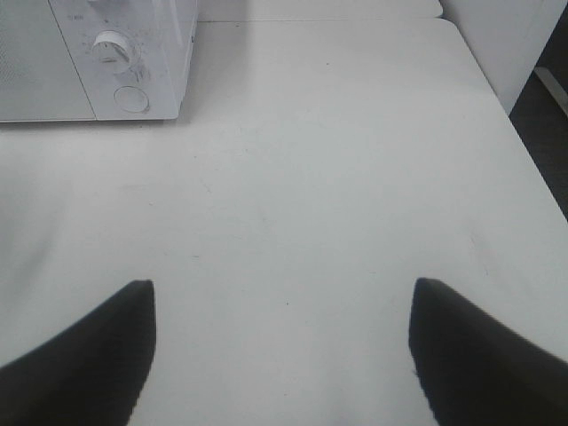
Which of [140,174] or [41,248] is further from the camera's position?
[140,174]

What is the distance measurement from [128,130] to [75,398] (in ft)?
1.60

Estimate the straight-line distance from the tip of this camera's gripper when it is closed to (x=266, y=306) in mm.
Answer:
272

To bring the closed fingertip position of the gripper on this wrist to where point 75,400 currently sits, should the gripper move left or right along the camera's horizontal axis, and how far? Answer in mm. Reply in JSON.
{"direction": "left", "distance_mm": 35}

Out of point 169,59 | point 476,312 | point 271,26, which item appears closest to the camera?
point 476,312

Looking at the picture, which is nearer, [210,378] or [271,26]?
[210,378]

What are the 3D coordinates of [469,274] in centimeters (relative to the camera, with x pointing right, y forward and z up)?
(17.0, 40.7, -7.2)

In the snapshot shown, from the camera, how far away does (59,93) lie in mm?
482

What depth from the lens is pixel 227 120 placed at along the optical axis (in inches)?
21.25

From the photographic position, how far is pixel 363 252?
420 millimetres

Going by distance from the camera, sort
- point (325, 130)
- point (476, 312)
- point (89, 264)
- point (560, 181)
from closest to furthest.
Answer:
point (476, 312)
point (89, 264)
point (325, 130)
point (560, 181)

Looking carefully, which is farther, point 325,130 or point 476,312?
point 325,130

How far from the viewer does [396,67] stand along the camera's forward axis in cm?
61.7

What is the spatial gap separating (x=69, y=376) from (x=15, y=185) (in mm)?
470

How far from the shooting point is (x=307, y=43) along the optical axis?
65.1 centimetres

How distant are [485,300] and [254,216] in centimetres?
22.4

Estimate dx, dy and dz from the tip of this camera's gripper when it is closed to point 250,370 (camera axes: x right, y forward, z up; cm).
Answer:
(-2.6, 23.0, -10.6)

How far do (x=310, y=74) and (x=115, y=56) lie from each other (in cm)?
26.5

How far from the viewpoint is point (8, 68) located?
18.00 inches

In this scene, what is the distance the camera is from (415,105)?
56.5 centimetres

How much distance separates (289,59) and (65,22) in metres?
0.30

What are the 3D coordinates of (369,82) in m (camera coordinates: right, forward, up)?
(0.115, 0.594, 0.152)

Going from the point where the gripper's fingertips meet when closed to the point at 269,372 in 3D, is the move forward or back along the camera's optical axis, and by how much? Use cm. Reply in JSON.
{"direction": "forward", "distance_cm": 22.9}

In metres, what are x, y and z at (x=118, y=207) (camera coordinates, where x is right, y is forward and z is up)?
(-0.168, 0.454, -0.011)

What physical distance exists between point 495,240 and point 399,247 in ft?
0.31

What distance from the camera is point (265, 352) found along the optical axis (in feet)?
1.18

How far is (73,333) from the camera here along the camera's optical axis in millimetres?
88
